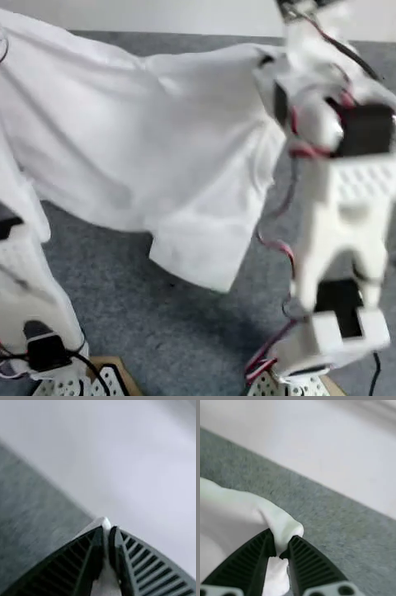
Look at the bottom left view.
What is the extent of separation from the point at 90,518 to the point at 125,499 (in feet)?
0.210

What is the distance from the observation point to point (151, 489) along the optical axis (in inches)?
16.11

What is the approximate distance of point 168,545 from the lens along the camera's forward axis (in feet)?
1.446

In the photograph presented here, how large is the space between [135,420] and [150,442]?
0.103 feet

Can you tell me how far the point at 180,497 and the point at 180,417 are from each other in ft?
0.329

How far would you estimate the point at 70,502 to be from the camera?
0.471 meters

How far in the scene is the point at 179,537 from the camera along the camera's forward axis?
1.399 ft

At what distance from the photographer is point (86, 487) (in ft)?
1.495

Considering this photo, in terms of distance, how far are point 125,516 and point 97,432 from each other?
0.400 ft

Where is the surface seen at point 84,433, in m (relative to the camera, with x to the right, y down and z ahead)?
(-0.017, -0.081, 0.414)

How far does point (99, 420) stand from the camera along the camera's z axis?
1.293ft

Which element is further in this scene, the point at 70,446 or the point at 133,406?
the point at 70,446

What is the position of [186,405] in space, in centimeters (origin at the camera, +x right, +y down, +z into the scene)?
(9.2, -9.6, 33.3)

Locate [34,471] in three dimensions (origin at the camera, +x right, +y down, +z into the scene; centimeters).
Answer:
(-9.0, -3.9, 47.5)

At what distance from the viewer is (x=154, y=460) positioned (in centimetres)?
38.7

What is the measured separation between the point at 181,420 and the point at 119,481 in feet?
0.385

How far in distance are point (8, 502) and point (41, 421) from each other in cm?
11.3

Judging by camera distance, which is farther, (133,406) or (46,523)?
(46,523)

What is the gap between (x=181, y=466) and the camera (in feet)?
1.227

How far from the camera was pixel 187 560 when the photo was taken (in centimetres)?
43.9

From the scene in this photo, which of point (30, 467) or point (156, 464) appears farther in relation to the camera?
point (30, 467)
